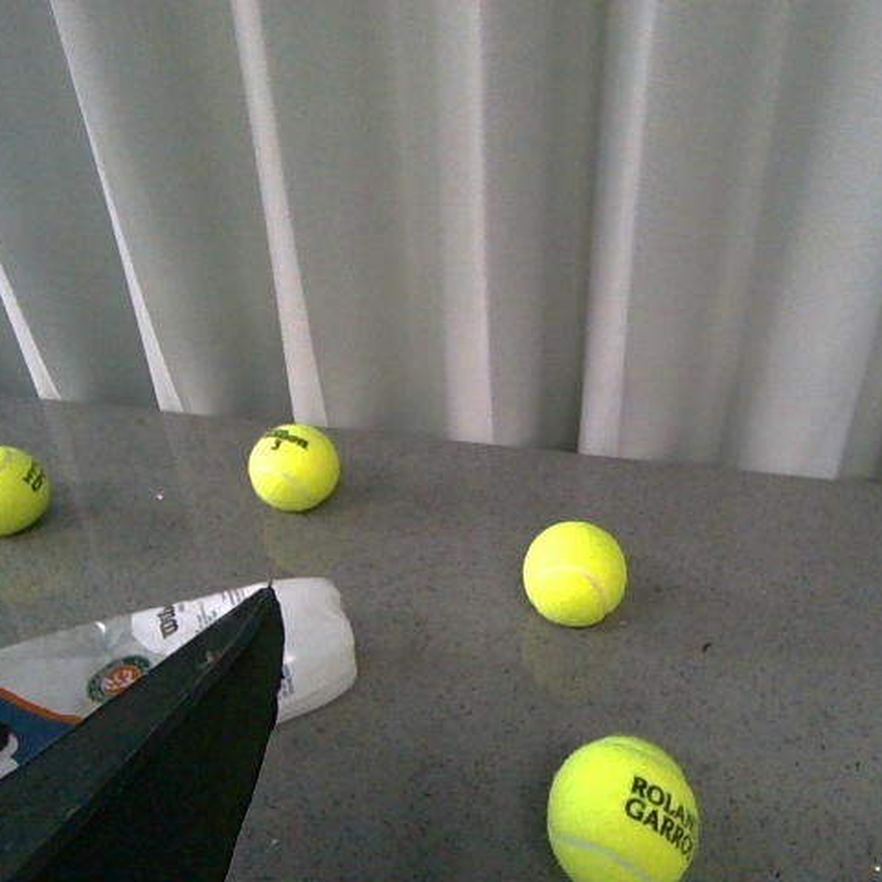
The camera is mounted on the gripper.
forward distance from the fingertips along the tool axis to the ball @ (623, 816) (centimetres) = 11.7
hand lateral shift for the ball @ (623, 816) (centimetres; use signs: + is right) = 3.8
